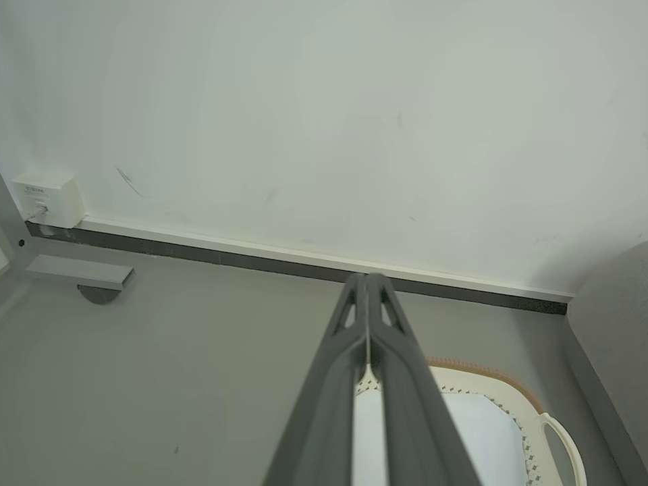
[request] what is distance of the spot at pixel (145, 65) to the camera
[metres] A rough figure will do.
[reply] Approx. 0.53m.
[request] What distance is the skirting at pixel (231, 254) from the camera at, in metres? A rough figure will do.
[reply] Approx. 0.73m.
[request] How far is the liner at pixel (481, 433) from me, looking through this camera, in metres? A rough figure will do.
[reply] Approx. 0.43m.
